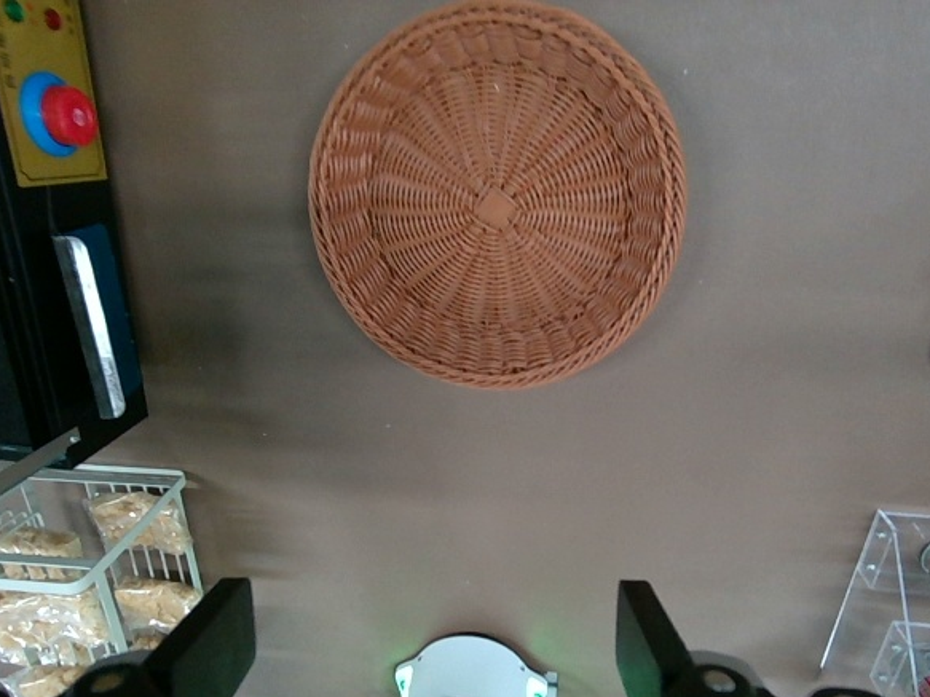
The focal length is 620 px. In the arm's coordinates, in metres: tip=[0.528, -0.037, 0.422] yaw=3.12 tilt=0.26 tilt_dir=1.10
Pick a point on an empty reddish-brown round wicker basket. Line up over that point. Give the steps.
Empty reddish-brown round wicker basket: pixel (496, 192)
Where the gripper would land: (522, 268)
Gap right in the picture ≈ -0.022 m
Gap up in the picture ≈ 0.064 m
Picture right, in the arm's axes = (cos(yaw), sin(yaw)) = (cos(3.12), sin(3.12)) = (-1.000, 0.022)
Picture up, in the arm's axes = (-sin(yaw), cos(yaw)) = (-0.022, -1.000)
Move = gap right × picture right + gap up × picture up = -0.022 × (-1.000, 0.022) + 0.064 × (-0.022, -1.000) = (0.021, -0.064) m
Target = tip + move = (0.528, -0.037) + (0.021, -0.064) = (0.549, -0.101) m
Length of the move = √(0.021² + (-0.064)²) = 0.067 m
Lined up already (within 0.02 m)? 0.067 ≥ 0.02, so no
